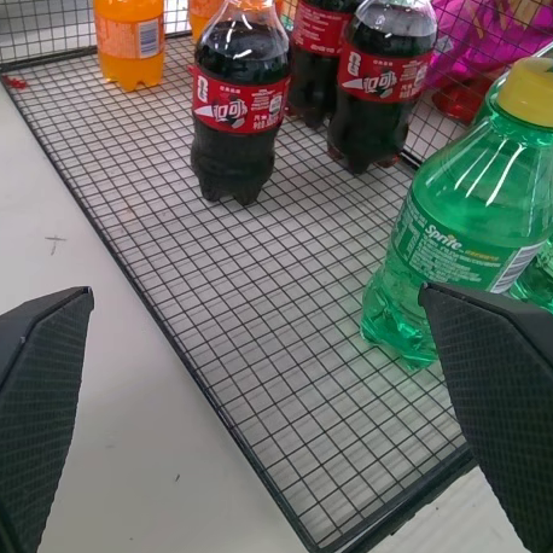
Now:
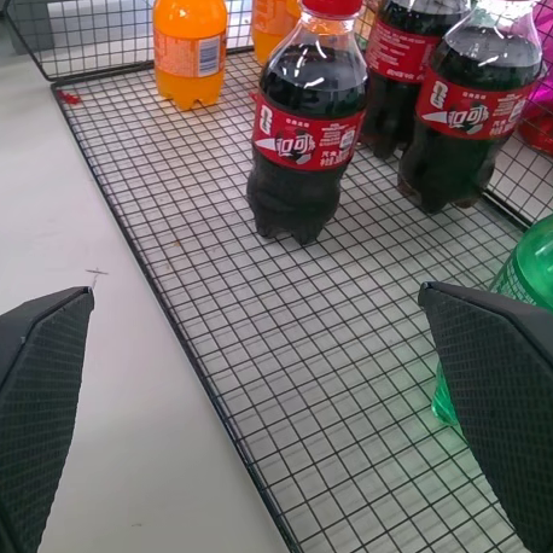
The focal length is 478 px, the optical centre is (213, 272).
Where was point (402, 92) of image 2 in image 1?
[326, 65]
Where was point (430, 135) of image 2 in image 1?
[350, 102]
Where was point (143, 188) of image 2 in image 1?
[94, 163]
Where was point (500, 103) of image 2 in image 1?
[405, 69]
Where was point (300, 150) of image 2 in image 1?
[234, 115]
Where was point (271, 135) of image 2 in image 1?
[208, 103]
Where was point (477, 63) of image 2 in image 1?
[384, 34]
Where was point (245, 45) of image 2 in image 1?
[183, 30]
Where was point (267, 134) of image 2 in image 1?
[204, 102]
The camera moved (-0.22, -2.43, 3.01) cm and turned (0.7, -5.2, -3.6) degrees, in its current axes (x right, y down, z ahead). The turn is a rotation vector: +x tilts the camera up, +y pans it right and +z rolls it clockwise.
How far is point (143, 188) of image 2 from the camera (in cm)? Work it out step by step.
Same point in image 1: (94, 163)
Lens distortion: small
Without the rotation = (94, 163) rotated by (-0.7, 5.2, 3.6) degrees = (146, 165)
Parallax in y = 165 - 188 = -23 px
Pixels from centre = 165 - 272 = -107 px
Depth = (focal length * move down - pixels from centre * move ahead) / parallax = (478 * (-2.43) - (-107) * 3.01) / (-23) = (-1161.54 - (-322.07)) / (-23) = -839.47 / (-23) = 36.5 cm
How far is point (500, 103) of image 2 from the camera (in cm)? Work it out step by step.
Same point in image 1: (405, 69)
Lens distortion: small
Without the rotation = (405, 69) rotated by (-0.7, 5.2, 3.6) degrees = (469, 82)
Parallax in x = 469 - 500 = -31 px
Pixels from centre = 469 - 213 = 256 px
Depth = (focal length * move right - pixels from centre * move ahead) / parallax = (478 * (-0.22) - 256 * 3.01) / (-31) = (-105.16 - 770.56) / (-31) = -875.72 / (-31) = 28.2 cm
